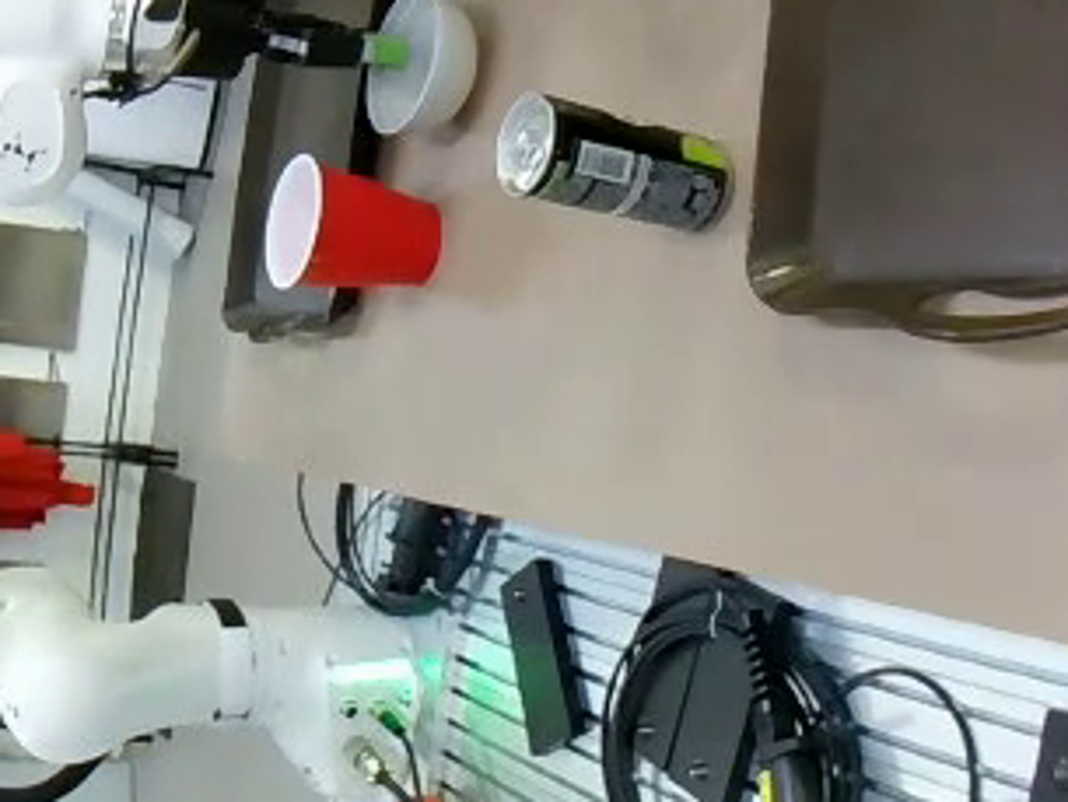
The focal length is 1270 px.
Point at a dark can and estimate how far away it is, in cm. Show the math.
Location: (562, 152)
Edges: (603, 210), (622, 125)
Span in the image = sqrt((622 - 603)^2 + (210 - 125)^2) = 87 px
Physical span: about 4.4 cm
Depth = focal length * physical span / span in the image = 1270 * 4.4 / 87 = 64.2 cm
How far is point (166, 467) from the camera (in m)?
4.347
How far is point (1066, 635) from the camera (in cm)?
46.1
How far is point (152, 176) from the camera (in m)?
4.392
